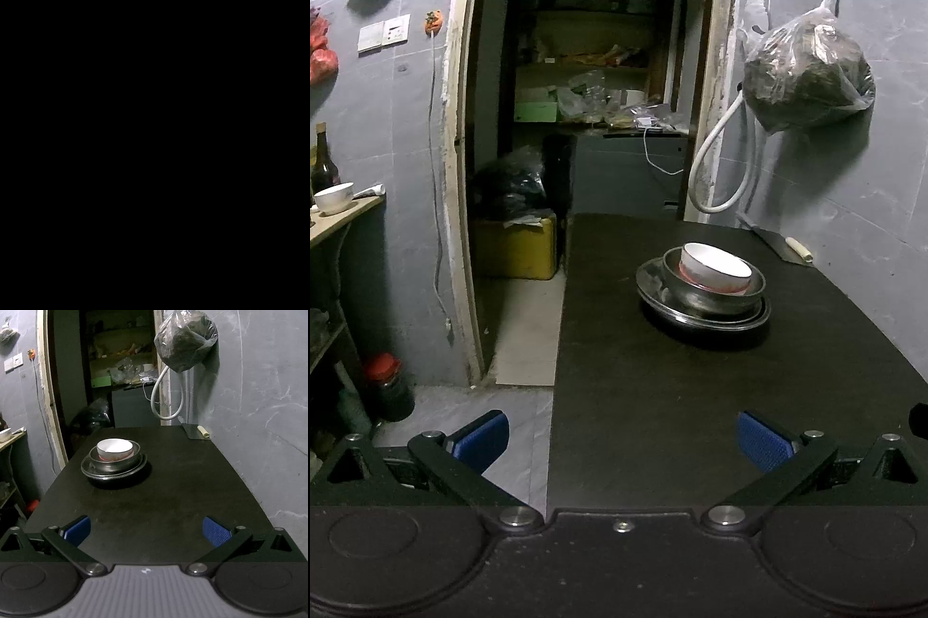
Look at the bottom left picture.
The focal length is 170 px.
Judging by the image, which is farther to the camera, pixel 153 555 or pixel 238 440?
pixel 238 440

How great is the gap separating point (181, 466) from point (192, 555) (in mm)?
263

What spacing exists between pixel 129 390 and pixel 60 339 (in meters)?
1.208

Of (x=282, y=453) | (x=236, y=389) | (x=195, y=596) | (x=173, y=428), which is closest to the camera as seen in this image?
(x=195, y=596)

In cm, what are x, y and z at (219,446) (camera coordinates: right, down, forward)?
(21.3, -5.8, 54.7)

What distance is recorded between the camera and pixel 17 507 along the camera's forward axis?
1071 millimetres

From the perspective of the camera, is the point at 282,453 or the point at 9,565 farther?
the point at 282,453

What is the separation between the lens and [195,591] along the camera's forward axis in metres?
0.041

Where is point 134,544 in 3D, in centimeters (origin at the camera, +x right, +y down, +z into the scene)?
(-2.9, 12.4, 25.1)

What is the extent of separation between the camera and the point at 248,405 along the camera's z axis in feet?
1.126

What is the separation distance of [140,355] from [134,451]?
1926 mm

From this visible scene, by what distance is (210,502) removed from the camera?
0.332m

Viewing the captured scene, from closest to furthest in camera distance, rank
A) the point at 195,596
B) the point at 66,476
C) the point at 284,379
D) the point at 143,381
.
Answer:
the point at 195,596 < the point at 284,379 < the point at 66,476 < the point at 143,381

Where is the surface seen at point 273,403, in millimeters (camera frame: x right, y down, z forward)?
(216, -113, 252)

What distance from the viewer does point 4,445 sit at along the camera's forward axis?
76.3 centimetres

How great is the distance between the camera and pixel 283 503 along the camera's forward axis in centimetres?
24.1

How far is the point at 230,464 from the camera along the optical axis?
1.504ft

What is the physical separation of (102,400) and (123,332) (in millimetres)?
918

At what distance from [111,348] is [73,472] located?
1961 millimetres

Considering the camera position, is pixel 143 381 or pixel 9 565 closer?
pixel 9 565

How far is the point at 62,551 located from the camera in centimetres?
6.0

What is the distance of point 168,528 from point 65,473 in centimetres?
33.1

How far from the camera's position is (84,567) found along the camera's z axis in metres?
0.051
